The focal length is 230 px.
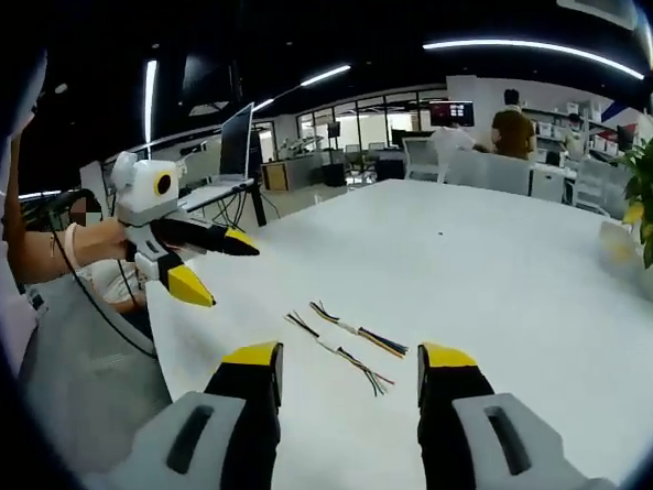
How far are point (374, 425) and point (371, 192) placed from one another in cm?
91.1

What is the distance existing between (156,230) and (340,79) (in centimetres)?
631.9

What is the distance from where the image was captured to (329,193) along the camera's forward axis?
4.461 meters

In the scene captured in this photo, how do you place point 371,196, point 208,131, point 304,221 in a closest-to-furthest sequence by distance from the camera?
point 304,221, point 371,196, point 208,131

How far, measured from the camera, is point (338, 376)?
225 millimetres

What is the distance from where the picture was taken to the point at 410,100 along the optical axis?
15.928ft

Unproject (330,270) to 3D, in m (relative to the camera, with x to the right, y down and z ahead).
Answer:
(0.008, 0.047, 0.433)

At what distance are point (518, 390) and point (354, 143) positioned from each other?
6241mm

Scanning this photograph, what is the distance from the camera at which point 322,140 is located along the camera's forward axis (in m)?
5.526

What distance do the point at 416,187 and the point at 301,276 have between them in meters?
0.780

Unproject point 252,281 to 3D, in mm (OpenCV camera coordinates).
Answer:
(-144, 70, 436)

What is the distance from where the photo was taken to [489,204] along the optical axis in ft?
2.182

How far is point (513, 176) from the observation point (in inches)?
32.34

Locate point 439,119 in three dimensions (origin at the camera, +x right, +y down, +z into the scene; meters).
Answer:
(1.631, -1.865, 2.775)

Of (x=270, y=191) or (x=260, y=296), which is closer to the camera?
(x=260, y=296)

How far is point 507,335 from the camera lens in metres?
0.212

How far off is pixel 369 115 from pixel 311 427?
6.374 meters

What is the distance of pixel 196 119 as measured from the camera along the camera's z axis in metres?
4.730

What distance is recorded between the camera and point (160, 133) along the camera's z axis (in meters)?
4.364

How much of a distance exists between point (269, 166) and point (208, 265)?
5121 millimetres

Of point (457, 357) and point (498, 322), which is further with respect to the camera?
point (498, 322)

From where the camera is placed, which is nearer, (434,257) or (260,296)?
(260,296)

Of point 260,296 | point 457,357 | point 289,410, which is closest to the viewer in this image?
point 457,357
